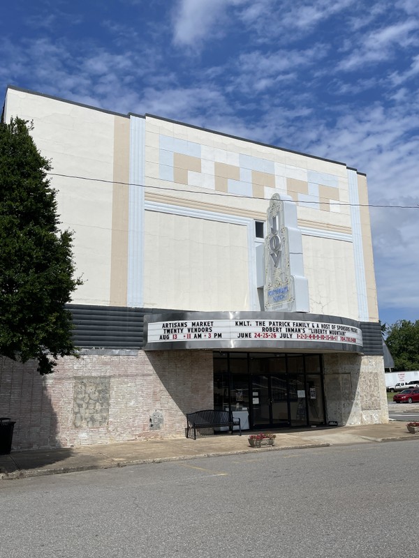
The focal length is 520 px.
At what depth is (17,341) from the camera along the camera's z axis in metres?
11.8

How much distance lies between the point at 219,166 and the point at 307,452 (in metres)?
12.2

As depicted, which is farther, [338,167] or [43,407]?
[338,167]

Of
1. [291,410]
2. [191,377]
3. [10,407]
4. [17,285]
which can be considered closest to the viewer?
[17,285]

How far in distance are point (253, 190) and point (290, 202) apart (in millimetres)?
2349

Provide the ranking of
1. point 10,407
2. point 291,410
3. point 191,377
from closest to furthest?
point 10,407 < point 191,377 < point 291,410

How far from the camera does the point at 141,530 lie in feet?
21.7

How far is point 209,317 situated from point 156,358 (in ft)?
8.56

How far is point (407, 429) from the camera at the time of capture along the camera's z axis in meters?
20.2

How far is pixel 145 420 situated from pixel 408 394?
33.4m

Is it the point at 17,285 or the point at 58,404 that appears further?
the point at 58,404

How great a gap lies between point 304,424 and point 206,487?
47.0 feet

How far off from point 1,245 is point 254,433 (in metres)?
12.7

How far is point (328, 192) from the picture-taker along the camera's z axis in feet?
80.7

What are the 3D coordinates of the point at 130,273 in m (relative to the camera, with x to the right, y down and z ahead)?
(-2.88, -0.19, 18.89)

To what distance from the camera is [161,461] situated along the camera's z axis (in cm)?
1401

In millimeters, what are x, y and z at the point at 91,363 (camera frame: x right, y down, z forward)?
(-4016, 2896, 17578)

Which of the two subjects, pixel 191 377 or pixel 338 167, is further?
pixel 338 167

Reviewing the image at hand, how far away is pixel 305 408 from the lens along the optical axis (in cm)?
2323

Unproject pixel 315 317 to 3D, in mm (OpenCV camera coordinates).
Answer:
(3870, 1383, 18719)

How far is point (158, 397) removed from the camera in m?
18.4

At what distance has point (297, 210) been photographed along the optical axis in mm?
23375

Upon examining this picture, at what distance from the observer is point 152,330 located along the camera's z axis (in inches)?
722
